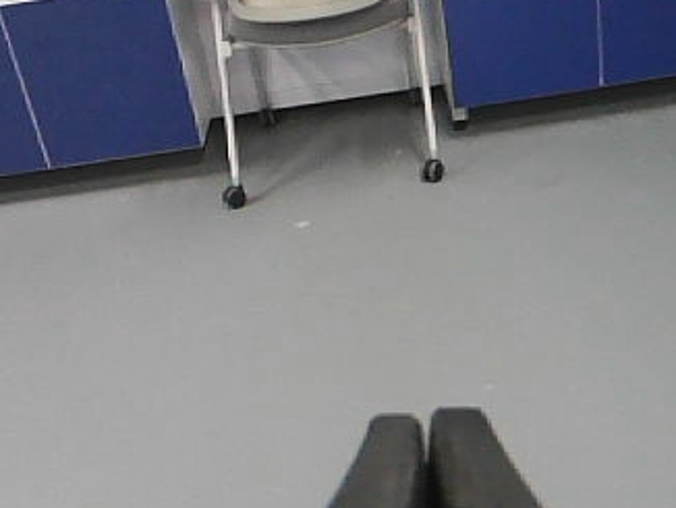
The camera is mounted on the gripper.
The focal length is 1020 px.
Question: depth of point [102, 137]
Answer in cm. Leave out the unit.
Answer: 263

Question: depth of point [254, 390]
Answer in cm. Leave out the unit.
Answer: 180

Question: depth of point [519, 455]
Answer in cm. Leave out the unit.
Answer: 154

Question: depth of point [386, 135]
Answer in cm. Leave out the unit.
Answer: 273

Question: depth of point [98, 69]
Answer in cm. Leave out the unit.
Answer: 254

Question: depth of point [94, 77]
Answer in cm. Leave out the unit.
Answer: 256

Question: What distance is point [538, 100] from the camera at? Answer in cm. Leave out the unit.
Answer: 276

